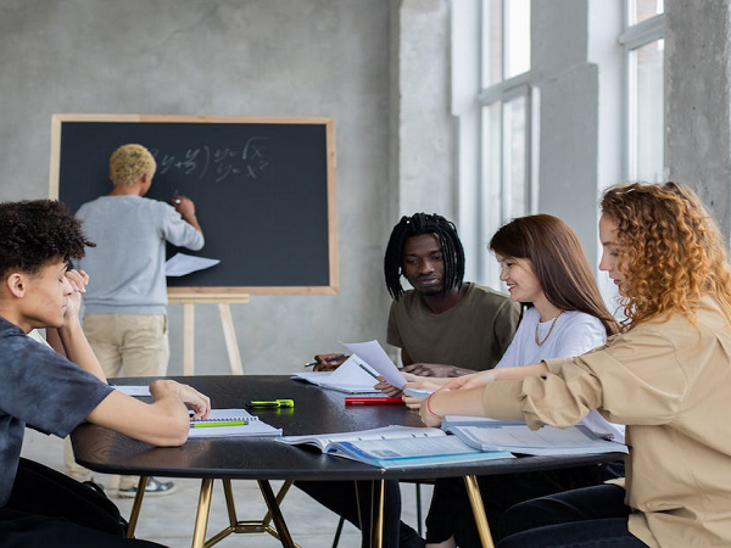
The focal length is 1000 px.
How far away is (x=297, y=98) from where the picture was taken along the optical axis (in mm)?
6923

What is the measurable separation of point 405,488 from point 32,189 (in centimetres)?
348

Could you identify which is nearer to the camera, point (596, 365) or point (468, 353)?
point (596, 365)

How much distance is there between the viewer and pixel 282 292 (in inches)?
194

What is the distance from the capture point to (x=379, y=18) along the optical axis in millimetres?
6999

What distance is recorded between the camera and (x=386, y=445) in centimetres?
181

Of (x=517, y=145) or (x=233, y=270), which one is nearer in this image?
(x=233, y=270)

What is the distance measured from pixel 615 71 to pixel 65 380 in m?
3.30

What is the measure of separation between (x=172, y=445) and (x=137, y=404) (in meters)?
0.12

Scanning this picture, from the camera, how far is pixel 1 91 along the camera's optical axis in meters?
6.67

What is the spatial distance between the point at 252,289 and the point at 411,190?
199cm

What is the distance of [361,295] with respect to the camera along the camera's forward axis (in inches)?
278

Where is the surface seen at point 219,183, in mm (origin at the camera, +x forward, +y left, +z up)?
(5009, 731, 456)

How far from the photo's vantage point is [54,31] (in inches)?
264

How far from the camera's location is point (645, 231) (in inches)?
69.9

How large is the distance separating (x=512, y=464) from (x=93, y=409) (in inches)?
28.2

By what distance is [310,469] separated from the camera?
1634 mm

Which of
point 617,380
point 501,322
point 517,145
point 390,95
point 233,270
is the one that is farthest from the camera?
point 390,95

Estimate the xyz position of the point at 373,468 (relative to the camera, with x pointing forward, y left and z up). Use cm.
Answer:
(166, -1, -32)

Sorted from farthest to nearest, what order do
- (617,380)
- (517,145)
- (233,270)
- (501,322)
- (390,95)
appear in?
(390,95) → (517,145) → (233,270) → (501,322) → (617,380)

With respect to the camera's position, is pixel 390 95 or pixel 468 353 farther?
pixel 390 95

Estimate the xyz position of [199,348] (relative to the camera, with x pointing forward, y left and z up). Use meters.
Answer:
(6.91, 1.15, -0.52)

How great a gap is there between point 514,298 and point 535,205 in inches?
105
